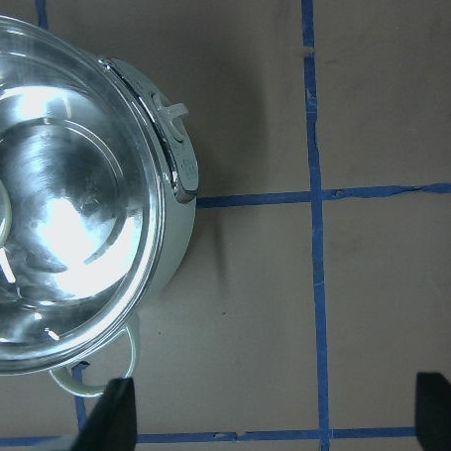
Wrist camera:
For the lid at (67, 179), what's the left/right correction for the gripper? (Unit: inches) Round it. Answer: Roughly 6 in left.
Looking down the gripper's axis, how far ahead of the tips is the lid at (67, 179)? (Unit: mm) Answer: The lid at (67, 179): 224 mm.
